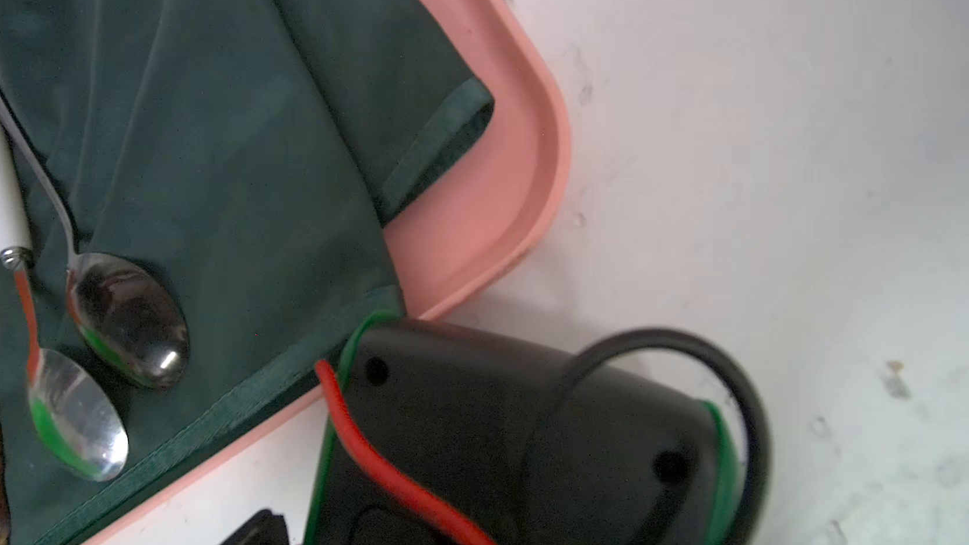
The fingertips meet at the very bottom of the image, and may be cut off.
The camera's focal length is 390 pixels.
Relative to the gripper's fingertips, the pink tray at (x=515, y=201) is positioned 1.1 cm to the right, 6.3 cm up and 4.9 cm forward.
